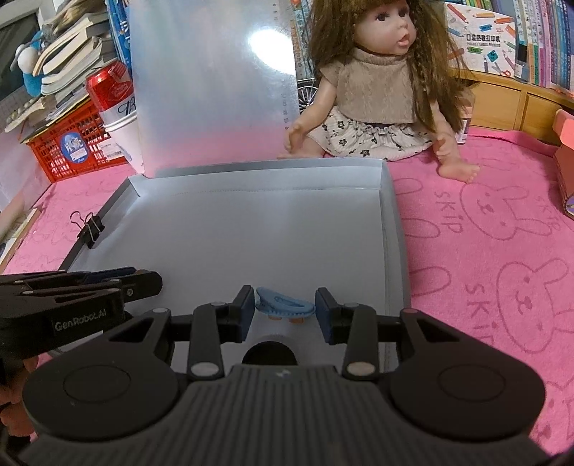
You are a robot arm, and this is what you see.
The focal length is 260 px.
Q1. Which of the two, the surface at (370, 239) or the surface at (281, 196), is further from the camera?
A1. the surface at (281, 196)

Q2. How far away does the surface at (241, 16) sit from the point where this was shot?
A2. 9.9 in

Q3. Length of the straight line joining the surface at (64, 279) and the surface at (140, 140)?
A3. 9.5 in

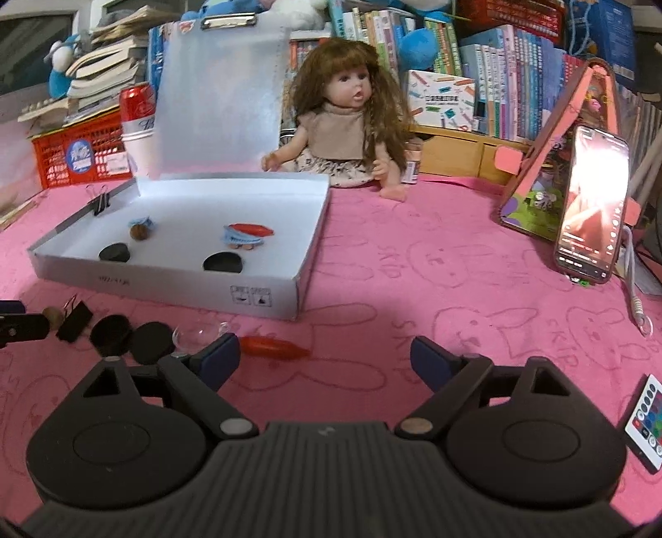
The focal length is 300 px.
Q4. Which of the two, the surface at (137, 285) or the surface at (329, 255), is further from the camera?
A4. the surface at (329, 255)

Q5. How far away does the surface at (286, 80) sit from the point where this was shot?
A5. 17.1 in

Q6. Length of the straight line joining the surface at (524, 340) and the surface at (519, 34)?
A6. 21.8 in

